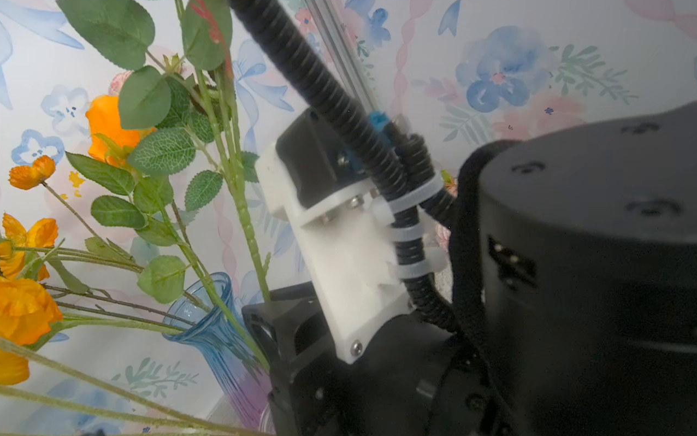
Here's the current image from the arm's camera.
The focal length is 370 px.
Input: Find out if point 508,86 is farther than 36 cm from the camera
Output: yes
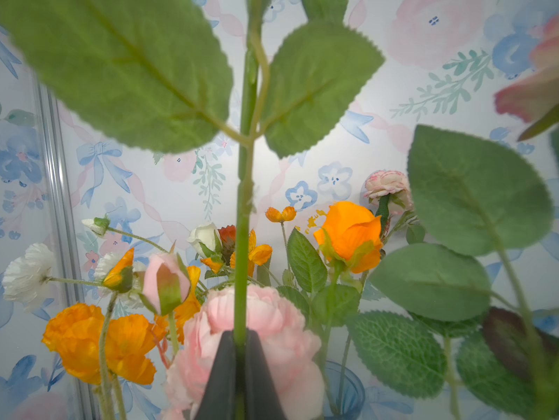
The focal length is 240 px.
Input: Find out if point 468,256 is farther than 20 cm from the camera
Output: no
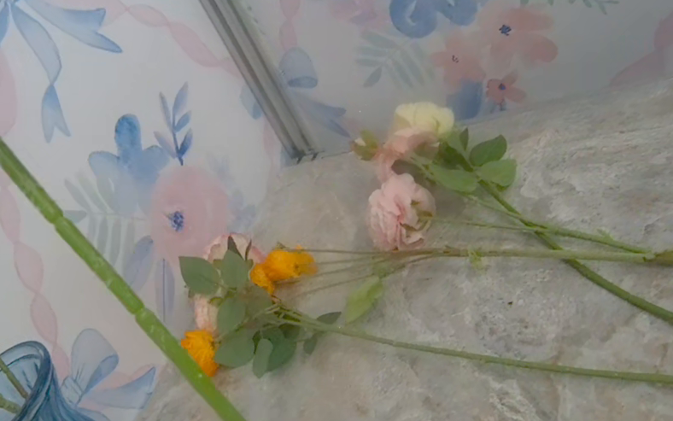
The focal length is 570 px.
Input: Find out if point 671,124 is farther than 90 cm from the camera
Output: no
